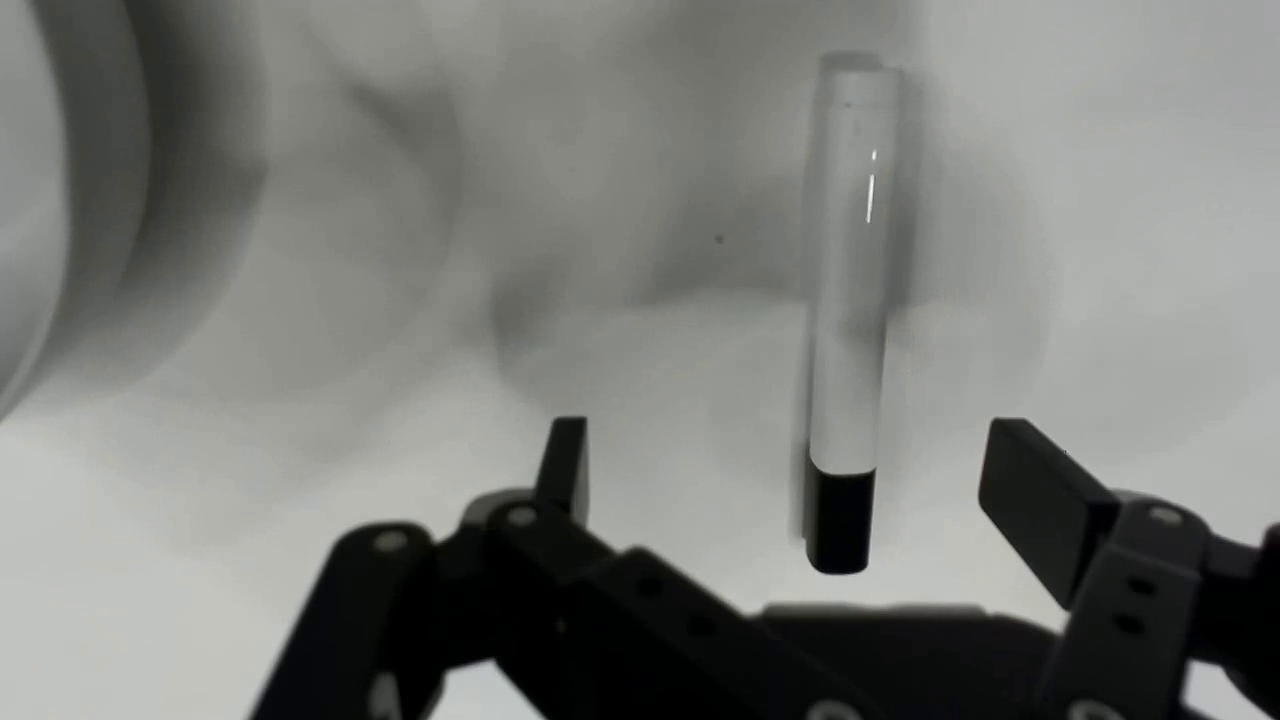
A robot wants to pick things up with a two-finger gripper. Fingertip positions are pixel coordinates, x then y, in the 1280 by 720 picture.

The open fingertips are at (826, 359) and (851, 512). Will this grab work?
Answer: No

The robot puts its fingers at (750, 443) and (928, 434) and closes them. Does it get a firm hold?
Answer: Yes

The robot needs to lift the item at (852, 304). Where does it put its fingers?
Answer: [[773, 382], [913, 368]]

